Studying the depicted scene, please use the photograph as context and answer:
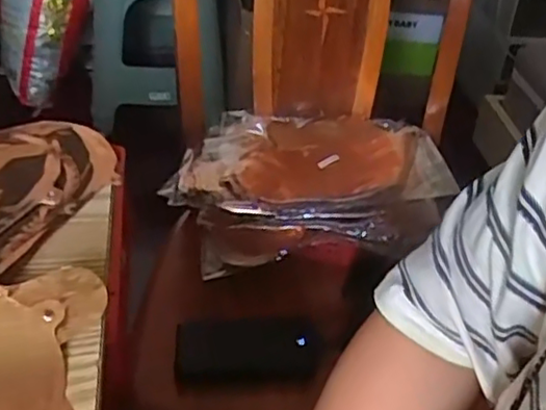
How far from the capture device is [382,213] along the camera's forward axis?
33.42 inches

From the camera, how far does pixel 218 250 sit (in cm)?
84.7

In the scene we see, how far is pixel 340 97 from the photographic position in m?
1.129

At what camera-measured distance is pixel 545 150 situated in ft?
0.990

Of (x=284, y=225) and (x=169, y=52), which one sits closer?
(x=284, y=225)

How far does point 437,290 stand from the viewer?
0.368 metres

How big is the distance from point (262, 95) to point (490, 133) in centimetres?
108.8

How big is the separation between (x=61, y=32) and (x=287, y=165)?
1561mm

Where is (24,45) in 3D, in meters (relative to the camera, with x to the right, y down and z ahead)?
(-0.782, -0.504, 2.181)

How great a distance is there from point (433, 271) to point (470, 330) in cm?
3.7

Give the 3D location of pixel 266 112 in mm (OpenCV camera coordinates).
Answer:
(-9, -142, 1054)

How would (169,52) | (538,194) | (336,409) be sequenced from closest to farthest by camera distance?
1. (538,194)
2. (336,409)
3. (169,52)

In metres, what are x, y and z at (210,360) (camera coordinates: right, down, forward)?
(-0.068, 0.170, 0.754)

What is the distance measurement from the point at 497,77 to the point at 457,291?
2.161 meters

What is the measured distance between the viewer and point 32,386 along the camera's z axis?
34.1cm

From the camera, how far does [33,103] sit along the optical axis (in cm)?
227.2

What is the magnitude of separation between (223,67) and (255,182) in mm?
1287

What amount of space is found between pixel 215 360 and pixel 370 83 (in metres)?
0.513

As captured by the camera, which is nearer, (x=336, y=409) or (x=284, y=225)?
(x=336, y=409)

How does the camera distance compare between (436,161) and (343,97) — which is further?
(343,97)

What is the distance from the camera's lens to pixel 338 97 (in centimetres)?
112.9

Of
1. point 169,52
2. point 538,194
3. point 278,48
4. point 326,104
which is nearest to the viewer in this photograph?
point 538,194

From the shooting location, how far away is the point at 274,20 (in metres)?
1.000
